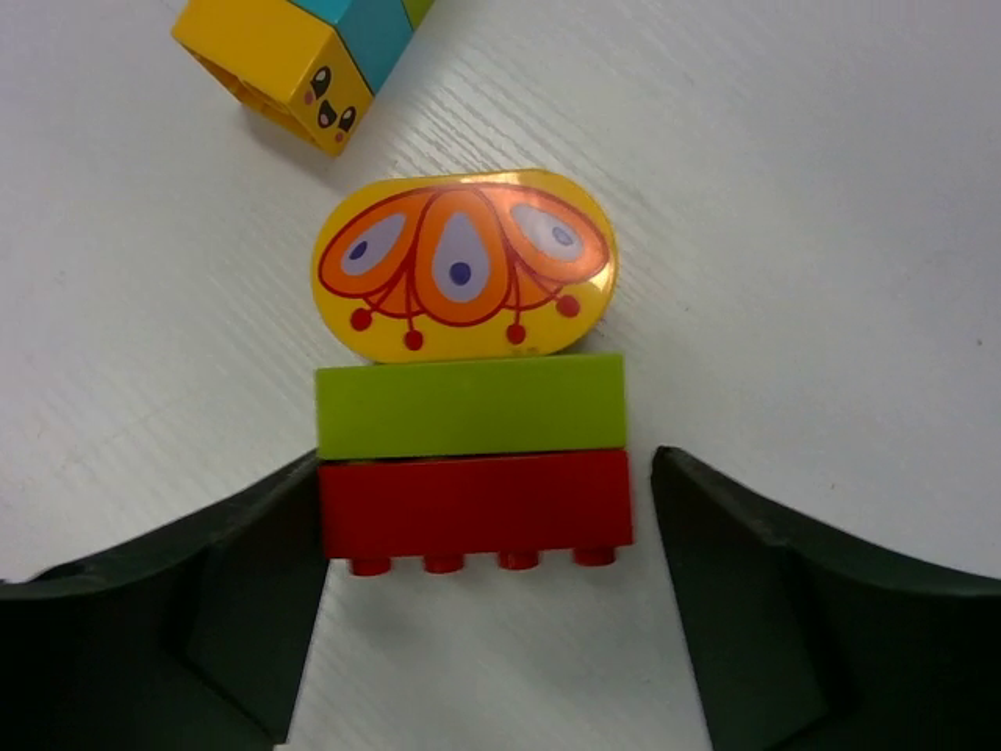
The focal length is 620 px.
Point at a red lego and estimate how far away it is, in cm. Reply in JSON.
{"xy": [512, 507], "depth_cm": 12.1}
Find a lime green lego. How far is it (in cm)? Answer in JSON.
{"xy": [516, 406], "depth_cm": 12.1}
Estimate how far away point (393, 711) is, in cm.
15.4
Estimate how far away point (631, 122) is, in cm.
15.3
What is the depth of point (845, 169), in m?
0.15
